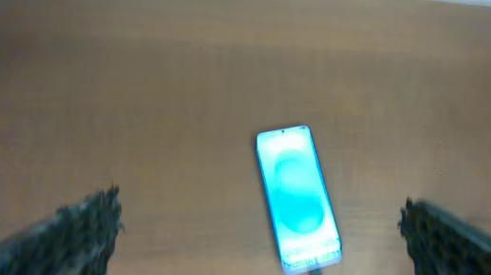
Query: Which way is the phone at pixel <309, 245>, left or right of the gripper jaws? Answer in a sentence.
Result: Horizontally, the phone at pixel <309, 245> is offset from the gripper to the right.
Query: How far does the TCP still need to travel forward to reach the level of the phone at pixel <309, 245>? Measure in centimeters. Answer in a sentence.
Result: For the fingertips to be even with the phone at pixel <309, 245>, the arm must advance 17.8 cm.
